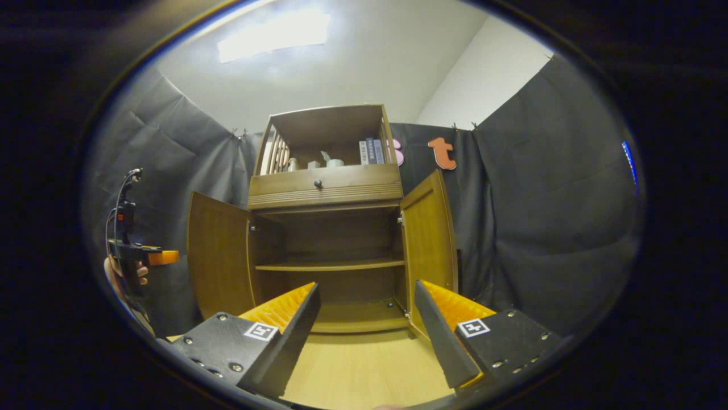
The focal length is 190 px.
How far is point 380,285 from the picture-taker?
876mm

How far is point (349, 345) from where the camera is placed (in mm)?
480

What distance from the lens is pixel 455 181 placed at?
1.097 meters

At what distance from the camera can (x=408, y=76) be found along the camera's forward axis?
150.0 cm

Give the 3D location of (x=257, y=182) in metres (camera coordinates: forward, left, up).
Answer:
(0.576, 0.395, 0.112)

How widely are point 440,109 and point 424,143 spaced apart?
97.4cm

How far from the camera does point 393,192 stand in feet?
1.939

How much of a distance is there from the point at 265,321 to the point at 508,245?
116.6 cm

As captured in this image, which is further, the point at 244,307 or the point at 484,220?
the point at 484,220

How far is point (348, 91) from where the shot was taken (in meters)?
1.684

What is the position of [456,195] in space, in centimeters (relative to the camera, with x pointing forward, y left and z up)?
(107.0, -59.6, 10.7)

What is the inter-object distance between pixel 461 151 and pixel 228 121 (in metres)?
2.588

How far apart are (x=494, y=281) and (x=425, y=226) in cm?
90.2

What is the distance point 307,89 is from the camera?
1.513 m

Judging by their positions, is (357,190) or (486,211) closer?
(357,190)

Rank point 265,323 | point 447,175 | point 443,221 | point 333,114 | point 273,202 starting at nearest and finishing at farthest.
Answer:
point 265,323 < point 443,221 < point 273,202 < point 333,114 < point 447,175

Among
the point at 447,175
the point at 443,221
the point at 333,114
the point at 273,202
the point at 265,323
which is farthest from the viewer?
the point at 447,175

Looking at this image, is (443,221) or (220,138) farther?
(220,138)

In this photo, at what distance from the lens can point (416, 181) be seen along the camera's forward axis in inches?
44.72

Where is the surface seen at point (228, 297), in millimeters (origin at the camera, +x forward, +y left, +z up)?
(343, 382, -280)

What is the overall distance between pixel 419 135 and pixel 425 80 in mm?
1221

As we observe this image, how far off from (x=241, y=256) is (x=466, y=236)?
113.6cm

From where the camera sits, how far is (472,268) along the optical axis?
36.42 inches
